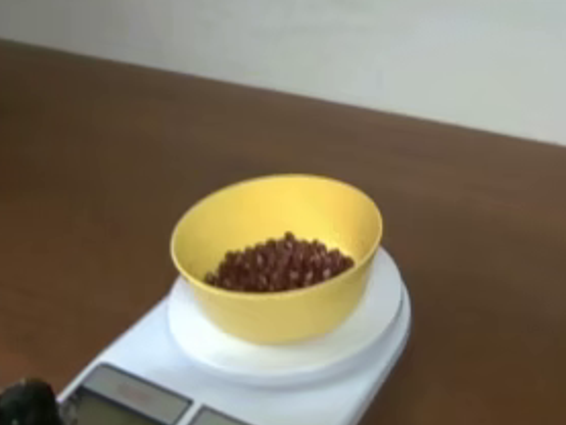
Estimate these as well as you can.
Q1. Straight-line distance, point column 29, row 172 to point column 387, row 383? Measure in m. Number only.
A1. 0.425

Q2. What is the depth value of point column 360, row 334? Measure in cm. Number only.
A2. 37.4

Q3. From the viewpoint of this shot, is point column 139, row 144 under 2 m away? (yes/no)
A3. Yes.

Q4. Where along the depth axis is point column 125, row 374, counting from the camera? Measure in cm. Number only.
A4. 39.3

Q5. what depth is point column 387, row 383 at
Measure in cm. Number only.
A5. 39.4

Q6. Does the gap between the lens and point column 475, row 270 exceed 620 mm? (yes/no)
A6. No.

